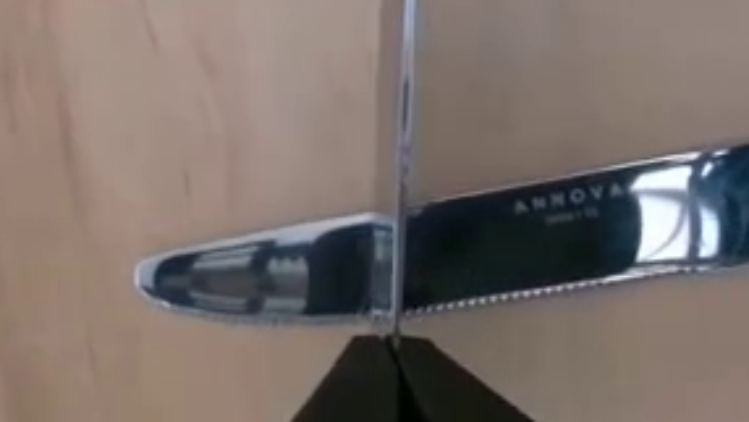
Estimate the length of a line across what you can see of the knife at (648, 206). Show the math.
Real span ≈ 1.4 cm
Opposite edges: (640, 164), (662, 274)
Apparent span = √((662 - 640)² + (274 - 164)²) = 112 px
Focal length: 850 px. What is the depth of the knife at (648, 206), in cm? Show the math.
Depth = focal length × real span / apparent span = 850 × 1.4 / 112 = 10.6 cm
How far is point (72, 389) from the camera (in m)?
0.121
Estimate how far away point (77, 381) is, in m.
0.121
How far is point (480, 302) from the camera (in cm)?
11.0
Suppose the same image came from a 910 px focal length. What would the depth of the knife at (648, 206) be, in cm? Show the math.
Depth = focal length × real span / apparent span = 910 × 1.4 / 112 = 11.4 cm
